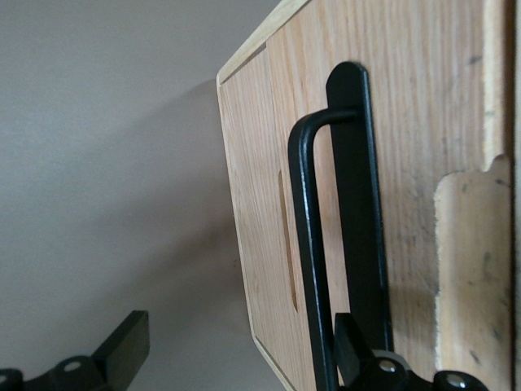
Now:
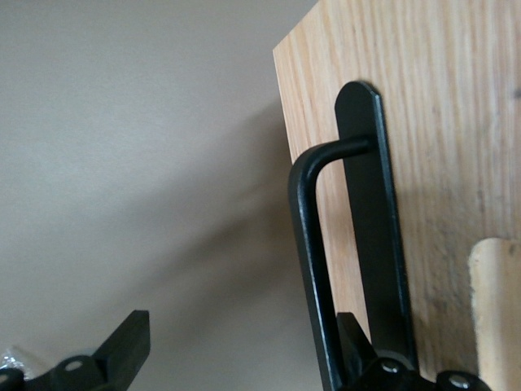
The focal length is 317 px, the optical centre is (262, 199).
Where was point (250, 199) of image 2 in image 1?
[138, 207]
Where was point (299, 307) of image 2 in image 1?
[192, 321]
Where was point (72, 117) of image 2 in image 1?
out of view
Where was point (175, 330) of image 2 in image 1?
[43, 349]
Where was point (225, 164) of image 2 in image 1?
[110, 169]
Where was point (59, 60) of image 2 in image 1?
out of view
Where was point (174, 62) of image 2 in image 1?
[50, 55]
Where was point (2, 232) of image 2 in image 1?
out of view
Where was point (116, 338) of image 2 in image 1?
on the gripper
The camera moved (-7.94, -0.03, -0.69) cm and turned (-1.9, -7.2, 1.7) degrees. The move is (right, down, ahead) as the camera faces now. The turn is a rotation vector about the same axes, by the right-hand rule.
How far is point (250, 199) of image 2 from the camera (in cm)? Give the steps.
In image 1: (138, 207)
Lens distortion: small
With the camera's turn undone = (138, 207) rotated by (1.9, 7.2, -1.7) degrees = (182, 199)
Parallax in x = 182 − 250 = -68 px
Pixels from centre = 182 − 262 = -80 px
Depth = (focal length × move right − pixels from centre × move ahead) / parallax = (317 × (-7.94) − (-80) × (-0.69)) / (-68) = (-2516.98 − 55.2) / (-68) = -2572.18 / (-68) = 37.8 cm
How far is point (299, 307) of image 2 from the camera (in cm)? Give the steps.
In image 1: (192, 321)
Lens distortion: small
With the camera's turn undone = (192, 321) rotated by (1.9, 7.2, -1.7) degrees = (237, 308)
Parallax in x = 237 − 299 = -62 px
Pixels from centre = 237 − 262 = -25 px
Depth = (focal length × move right − pixels from centre × move ahead) / parallax = (317 × (-7.94) − (-25) × (-0.69)) / (-62) = (-2516.98 − 17.25) / (-62) = -2534.23 / (-62) = 40.9 cm
